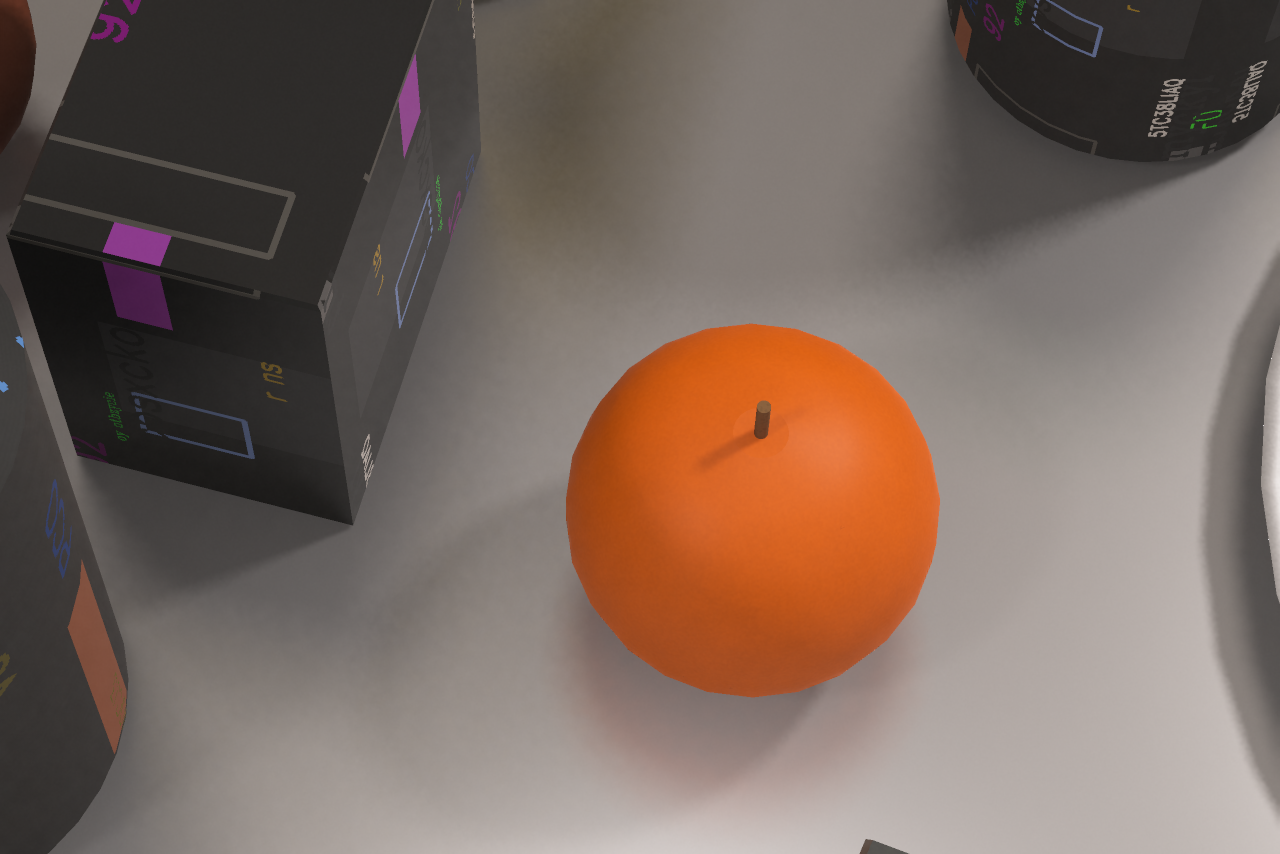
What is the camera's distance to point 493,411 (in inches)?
24.87

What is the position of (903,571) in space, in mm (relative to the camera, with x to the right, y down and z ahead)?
(47, 26, 568)

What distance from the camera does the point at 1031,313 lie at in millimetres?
644

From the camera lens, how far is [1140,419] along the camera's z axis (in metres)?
0.634

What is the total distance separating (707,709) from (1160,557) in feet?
0.312

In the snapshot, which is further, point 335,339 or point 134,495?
point 134,495

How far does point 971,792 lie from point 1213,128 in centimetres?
14.9

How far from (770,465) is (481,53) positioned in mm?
153

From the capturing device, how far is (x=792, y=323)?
64.2 cm

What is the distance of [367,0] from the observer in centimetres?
56.9

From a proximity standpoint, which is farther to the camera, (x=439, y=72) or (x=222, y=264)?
(x=439, y=72)

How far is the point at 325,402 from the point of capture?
57.3 cm

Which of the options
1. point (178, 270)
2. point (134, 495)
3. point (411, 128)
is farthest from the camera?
point (134, 495)

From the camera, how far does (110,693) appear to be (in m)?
0.578

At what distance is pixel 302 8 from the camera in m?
0.568

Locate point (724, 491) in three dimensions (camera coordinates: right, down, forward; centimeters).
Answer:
(1.5, 1.1, 55.6)

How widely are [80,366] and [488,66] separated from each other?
0.127 meters
